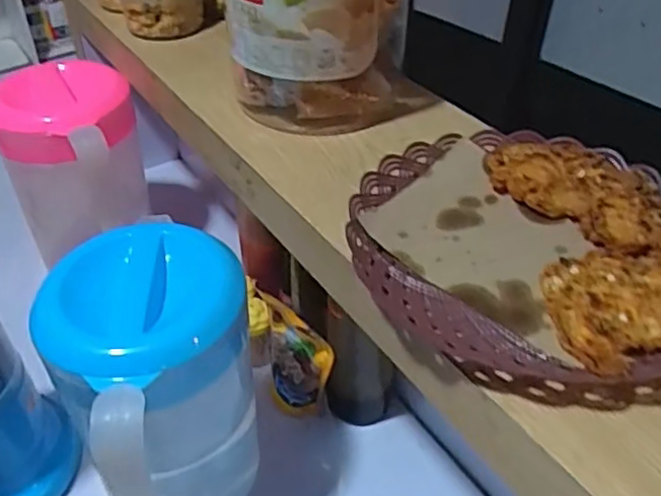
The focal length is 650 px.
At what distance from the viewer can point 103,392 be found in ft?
1.374

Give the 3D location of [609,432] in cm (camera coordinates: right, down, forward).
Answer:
(14.2, 9.3, 34.5)

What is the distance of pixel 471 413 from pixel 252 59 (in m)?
0.314

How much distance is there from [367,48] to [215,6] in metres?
0.299

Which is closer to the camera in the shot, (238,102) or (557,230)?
(557,230)

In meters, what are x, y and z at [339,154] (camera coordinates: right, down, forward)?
(0.007, -0.077, 0.527)

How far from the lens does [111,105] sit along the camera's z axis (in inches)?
26.89

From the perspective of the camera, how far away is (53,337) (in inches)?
17.30

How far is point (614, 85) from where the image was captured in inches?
81.93

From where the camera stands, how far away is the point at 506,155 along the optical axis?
495 mm

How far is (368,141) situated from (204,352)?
0.740ft

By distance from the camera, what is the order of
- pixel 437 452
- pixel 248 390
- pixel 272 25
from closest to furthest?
pixel 272 25 → pixel 248 390 → pixel 437 452

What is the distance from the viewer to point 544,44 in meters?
2.060

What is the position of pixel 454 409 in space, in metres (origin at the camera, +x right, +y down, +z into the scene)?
(0.071, 0.092, 0.387)

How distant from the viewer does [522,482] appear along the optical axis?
0.356 meters

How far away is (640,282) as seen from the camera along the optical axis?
39.9cm

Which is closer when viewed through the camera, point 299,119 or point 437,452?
point 299,119

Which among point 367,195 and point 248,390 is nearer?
point 367,195

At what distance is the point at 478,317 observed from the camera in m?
0.393

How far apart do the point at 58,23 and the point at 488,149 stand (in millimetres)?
1077

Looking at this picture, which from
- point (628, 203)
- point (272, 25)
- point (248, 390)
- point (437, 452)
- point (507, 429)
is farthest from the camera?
point (437, 452)

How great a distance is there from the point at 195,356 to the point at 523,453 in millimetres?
218

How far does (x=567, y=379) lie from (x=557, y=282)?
0.065 m
